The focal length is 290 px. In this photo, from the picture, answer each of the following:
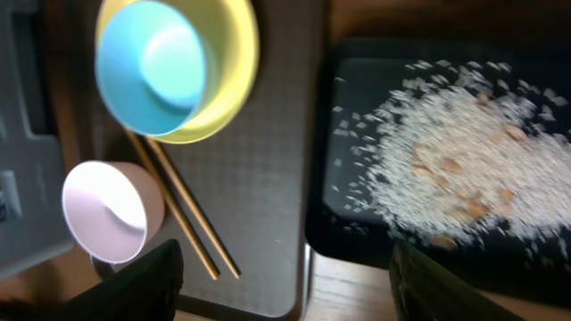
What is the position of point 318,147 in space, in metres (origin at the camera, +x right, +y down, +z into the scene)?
(0.035, -0.011, 0.279)

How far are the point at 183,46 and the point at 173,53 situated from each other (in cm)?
1.4

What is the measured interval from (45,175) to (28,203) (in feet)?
0.126

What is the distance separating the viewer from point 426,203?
0.852ft

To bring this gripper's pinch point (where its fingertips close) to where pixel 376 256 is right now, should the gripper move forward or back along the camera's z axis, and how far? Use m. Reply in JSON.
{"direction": "forward", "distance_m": 0.170}

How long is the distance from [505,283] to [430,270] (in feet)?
0.747

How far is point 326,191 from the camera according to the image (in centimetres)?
28.7

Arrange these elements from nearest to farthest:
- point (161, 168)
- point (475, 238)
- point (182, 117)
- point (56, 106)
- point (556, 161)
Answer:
1. point (556, 161)
2. point (475, 238)
3. point (182, 117)
4. point (161, 168)
5. point (56, 106)

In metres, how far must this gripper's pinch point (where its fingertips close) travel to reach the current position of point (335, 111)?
0.198

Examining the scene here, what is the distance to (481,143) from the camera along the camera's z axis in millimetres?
236

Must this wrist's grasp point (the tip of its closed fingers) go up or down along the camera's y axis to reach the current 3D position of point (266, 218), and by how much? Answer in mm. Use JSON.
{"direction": "down", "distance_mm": 29}

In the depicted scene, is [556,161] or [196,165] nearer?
[556,161]

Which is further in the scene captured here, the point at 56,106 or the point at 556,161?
the point at 56,106

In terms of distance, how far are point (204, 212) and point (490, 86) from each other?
301 mm

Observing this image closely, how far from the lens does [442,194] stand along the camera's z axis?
25.2cm

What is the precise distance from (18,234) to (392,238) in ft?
1.416

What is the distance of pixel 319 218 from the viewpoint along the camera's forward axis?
29.0cm

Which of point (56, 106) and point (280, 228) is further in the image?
point (56, 106)

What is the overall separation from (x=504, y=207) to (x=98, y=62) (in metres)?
0.387

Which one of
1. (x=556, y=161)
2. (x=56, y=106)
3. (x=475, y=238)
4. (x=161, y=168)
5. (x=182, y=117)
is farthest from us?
(x=56, y=106)

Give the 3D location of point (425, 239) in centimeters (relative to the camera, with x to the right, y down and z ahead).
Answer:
(13.2, 7.5, 26.7)

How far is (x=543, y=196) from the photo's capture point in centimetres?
23.1

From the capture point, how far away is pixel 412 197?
0.861ft

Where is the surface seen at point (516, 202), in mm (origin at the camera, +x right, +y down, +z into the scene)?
(194, 36, 238)

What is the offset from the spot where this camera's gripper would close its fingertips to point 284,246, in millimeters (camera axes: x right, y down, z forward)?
(2, 60, 218)

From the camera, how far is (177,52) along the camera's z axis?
0.301 meters

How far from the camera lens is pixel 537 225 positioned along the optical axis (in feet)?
0.779
